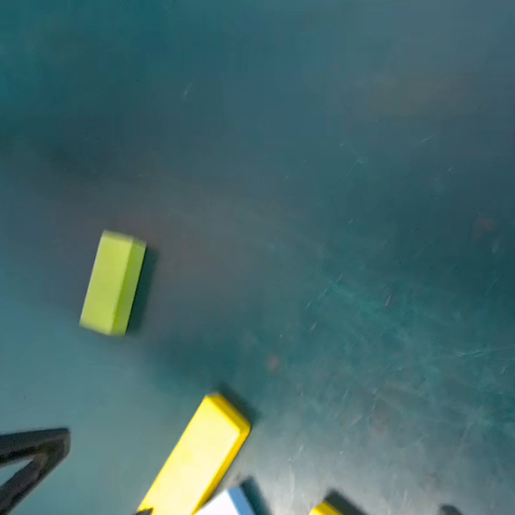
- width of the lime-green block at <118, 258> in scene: 33 millimetres.
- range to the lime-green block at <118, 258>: 296 millimetres.
